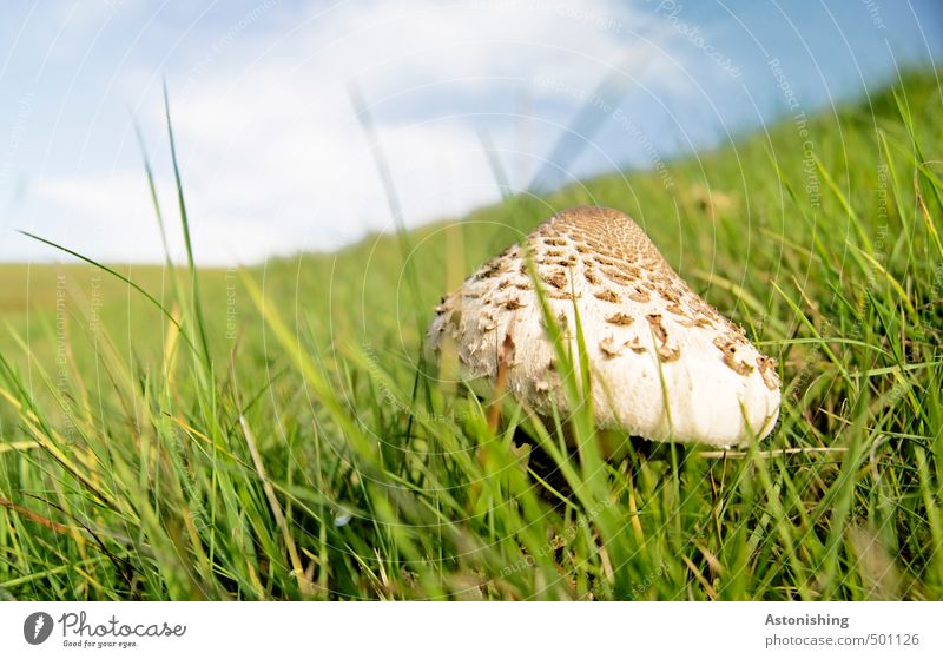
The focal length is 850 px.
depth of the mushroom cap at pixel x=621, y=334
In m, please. 0.312 m
